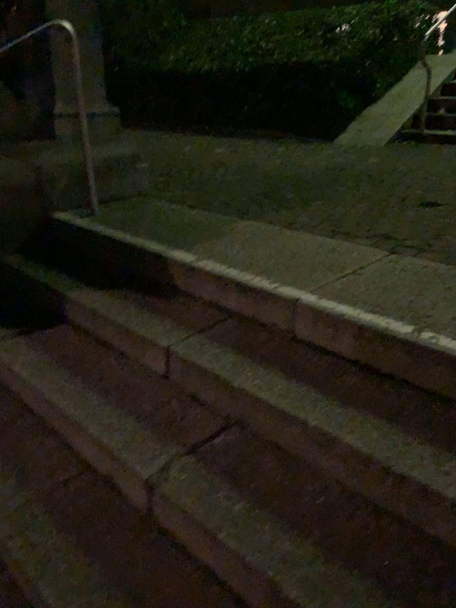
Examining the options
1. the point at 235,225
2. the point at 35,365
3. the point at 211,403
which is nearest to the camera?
the point at 211,403

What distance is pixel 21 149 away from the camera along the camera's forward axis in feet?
8.79

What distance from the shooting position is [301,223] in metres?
2.51

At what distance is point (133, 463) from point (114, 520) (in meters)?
0.16

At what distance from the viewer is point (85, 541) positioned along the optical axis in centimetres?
135

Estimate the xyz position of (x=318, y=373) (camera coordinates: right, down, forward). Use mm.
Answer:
(273, 226, 1504)

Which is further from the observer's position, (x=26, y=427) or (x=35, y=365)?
(x=35, y=365)

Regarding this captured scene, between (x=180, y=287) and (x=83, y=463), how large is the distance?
75cm

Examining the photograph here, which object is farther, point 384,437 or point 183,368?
point 183,368

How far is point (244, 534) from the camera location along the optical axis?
119cm

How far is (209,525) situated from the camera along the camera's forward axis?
1.25 m

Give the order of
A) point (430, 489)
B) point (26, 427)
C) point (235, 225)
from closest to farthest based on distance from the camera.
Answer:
point (430, 489), point (26, 427), point (235, 225)

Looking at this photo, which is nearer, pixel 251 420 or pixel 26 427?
pixel 251 420

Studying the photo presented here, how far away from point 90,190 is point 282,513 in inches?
87.4

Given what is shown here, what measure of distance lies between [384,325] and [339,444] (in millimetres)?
404

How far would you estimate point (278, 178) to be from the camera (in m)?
3.47

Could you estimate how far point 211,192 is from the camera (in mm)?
3139

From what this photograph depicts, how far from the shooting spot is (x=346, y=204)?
2.84 m

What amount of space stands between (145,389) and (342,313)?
2.26 feet

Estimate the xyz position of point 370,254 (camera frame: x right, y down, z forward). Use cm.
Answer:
(57, -17, 201)

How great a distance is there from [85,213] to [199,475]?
1861mm

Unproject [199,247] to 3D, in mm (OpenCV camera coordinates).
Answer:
(-120, -220, 2199)

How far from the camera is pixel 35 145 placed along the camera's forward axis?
8.92 feet
